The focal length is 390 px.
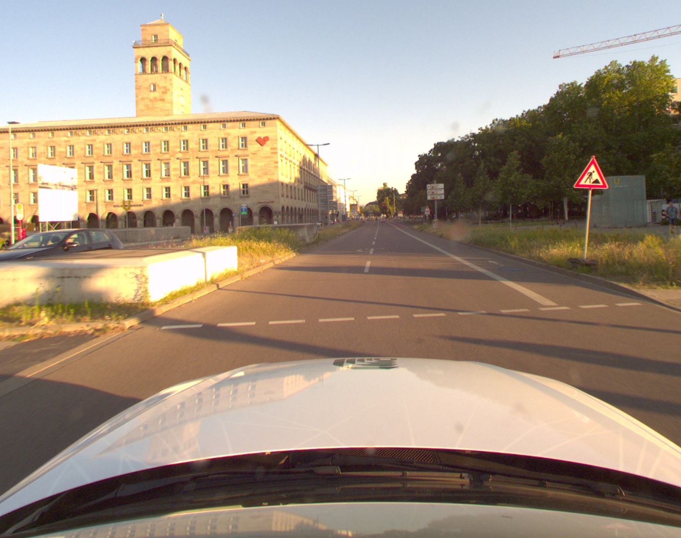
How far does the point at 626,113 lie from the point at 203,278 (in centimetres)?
7365

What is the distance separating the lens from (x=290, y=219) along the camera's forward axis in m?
76.4

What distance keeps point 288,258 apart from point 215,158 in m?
60.3

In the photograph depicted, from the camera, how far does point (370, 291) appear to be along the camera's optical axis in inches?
322

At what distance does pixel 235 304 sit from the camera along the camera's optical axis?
23.9 feet

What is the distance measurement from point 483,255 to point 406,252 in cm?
352

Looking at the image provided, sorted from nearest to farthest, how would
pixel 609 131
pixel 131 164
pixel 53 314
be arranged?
pixel 53 314, pixel 609 131, pixel 131 164

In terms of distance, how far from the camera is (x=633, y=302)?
6.67 metres

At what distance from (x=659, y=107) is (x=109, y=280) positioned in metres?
75.5

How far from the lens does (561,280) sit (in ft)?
29.8

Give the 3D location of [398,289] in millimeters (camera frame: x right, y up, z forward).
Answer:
(1251, -407, 8384)

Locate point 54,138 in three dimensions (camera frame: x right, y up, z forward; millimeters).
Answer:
(-51788, 23485, 70782)

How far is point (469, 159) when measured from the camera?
68100mm

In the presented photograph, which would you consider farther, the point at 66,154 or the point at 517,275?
the point at 66,154

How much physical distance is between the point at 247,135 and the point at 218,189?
1085 cm

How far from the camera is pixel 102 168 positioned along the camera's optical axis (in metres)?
70.7

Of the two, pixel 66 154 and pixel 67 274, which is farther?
pixel 66 154

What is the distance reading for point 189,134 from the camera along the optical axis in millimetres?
68321

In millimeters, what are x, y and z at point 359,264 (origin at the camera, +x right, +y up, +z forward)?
(657, 188, 13437)

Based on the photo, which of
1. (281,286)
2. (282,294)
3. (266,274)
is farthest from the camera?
(266,274)

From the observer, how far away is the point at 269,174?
2675 inches

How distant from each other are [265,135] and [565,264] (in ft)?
211

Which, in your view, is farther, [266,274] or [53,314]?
[266,274]
